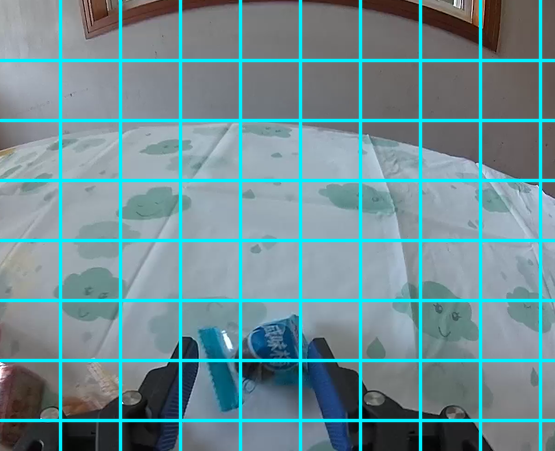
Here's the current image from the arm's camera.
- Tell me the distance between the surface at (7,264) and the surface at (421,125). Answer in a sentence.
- The segment joining the surface at (7,264) and the surface at (421,125) has a length of 114.5 centimetres.
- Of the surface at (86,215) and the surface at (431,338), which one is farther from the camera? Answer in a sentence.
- Of the surface at (431,338) and the surface at (86,215), the camera is farther from the surface at (86,215).
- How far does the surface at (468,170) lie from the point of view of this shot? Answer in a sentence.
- The camera is separated from the surface at (468,170) by 31.3 centimetres.
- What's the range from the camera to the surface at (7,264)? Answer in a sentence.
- In camera coordinates, the surface at (7,264) has a depth of 17.7 centimetres.
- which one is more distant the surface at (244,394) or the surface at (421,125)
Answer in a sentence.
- Ranking the surface at (244,394) and the surface at (421,125) by depth, the farther comes out as the surface at (421,125).
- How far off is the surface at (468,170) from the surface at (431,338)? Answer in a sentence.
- The segment joining the surface at (431,338) and the surface at (468,170) has a length of 27.5 centimetres.
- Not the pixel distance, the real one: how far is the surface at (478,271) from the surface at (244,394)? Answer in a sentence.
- The distance separating the surface at (478,271) and the surface at (244,394) is roughly 19.8 centimetres.
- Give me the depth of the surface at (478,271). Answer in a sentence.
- Relative to the camera, the surface at (478,271) sits at a depth of 18.5 centimetres.
